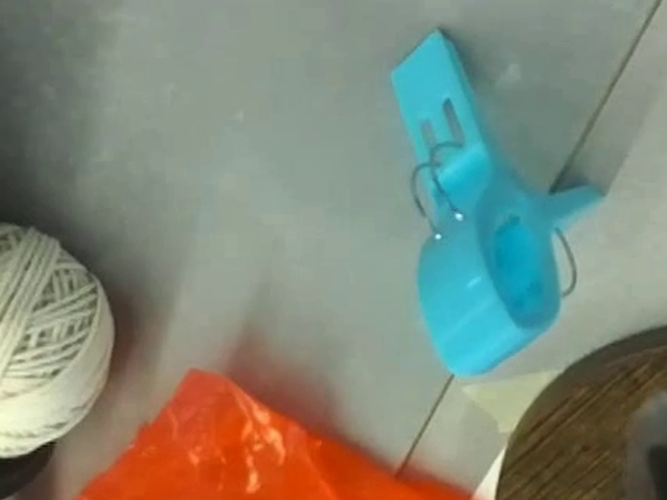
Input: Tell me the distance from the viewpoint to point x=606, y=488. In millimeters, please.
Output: approx. 426 millimeters
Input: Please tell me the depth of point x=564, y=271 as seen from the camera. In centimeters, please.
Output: approx. 40 centimeters
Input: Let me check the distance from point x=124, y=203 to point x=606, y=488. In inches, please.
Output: approx. 8 inches
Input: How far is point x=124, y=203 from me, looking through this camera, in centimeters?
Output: approx. 42 centimeters
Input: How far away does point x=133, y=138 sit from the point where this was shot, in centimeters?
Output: approx. 41 centimeters
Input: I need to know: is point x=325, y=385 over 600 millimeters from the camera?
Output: no
